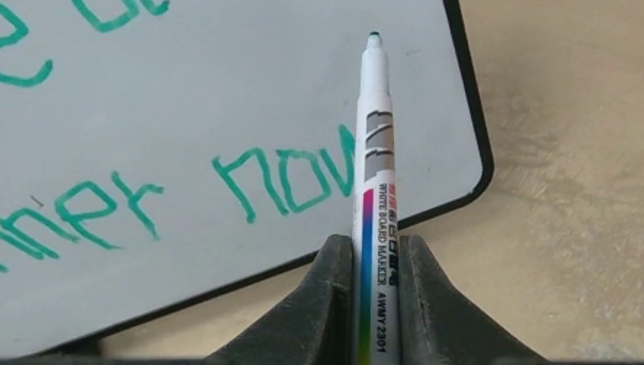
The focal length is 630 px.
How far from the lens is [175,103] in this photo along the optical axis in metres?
0.25

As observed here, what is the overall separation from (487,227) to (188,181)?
15.4 cm

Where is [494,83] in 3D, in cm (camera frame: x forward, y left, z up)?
(34.9, -9.8, 5.6)

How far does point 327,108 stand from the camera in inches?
10.38

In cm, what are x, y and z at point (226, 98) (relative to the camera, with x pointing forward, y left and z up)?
(25.5, 3.7, 3.3)

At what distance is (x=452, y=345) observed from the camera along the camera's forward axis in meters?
0.08

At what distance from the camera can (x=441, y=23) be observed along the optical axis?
0.25 m

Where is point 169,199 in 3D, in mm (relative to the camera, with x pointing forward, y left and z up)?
(280, 65, -8)

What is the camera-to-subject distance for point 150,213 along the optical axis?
0.926 ft

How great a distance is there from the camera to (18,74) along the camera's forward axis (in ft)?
0.79

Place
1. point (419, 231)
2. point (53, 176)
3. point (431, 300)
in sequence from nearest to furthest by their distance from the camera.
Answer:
point (431, 300) < point (53, 176) < point (419, 231)

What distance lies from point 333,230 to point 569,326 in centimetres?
12.7

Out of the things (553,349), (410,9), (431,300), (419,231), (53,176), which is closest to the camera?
(431,300)

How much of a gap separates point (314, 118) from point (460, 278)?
12.0cm

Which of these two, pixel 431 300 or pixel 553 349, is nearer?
pixel 431 300

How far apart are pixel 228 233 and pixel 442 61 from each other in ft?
0.40

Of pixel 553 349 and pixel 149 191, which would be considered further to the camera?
pixel 553 349

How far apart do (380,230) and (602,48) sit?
266 mm

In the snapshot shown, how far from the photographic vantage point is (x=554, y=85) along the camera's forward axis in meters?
0.34

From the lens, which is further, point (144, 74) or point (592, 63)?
point (592, 63)

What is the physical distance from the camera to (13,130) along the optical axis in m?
0.25

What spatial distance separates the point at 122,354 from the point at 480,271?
19.2 centimetres

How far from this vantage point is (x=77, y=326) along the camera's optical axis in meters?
0.32
